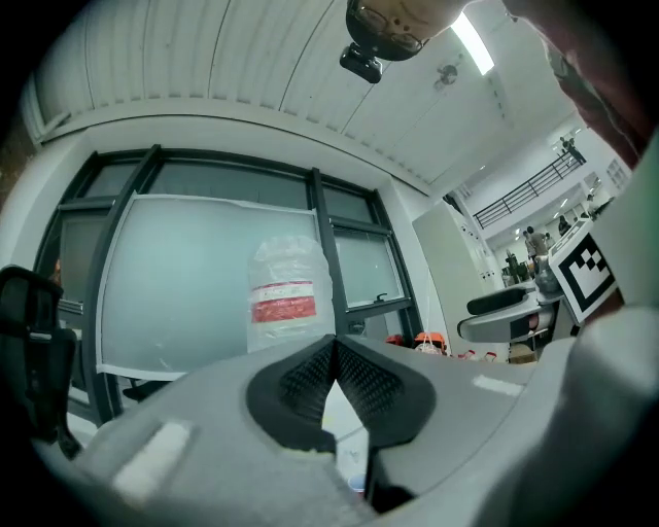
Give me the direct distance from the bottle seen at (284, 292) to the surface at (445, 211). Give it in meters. Roughly 1.550 meters.
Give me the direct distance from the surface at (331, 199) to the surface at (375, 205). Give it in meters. Roughly 0.673 meters.
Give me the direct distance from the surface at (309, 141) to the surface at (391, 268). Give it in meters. Roughly 1.586 meters.
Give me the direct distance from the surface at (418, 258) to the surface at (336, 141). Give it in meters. Roughly 1.538 meters.
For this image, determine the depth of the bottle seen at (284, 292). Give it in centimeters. The camera is 39.5 centimeters from the bottle seen at (284, 292).
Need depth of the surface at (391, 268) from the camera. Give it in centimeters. That's 166.7 centimeters.
